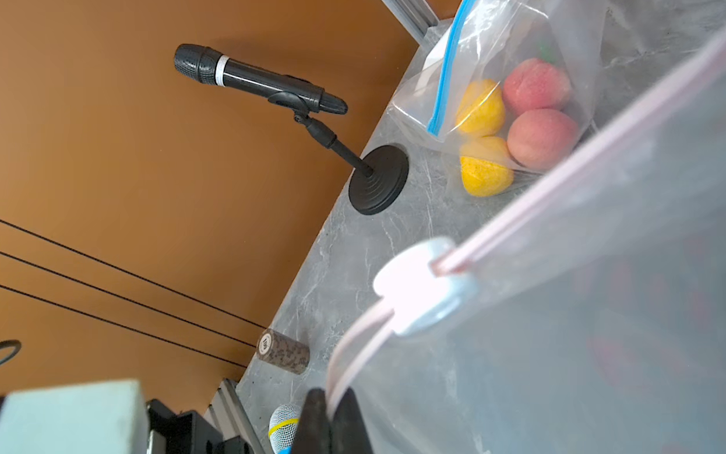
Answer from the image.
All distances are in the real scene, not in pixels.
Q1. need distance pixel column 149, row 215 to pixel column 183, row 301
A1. ~14.3 cm

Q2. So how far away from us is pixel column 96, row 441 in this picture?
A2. About 6.2 cm.

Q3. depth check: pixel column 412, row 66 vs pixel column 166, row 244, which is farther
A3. Farther: pixel column 412, row 66

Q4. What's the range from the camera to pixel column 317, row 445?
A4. Its depth is about 7.8 cm.

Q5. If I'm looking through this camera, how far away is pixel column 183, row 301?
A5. Depth: 62.0 cm.

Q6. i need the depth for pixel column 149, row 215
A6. Somewhere near 55.7 cm.

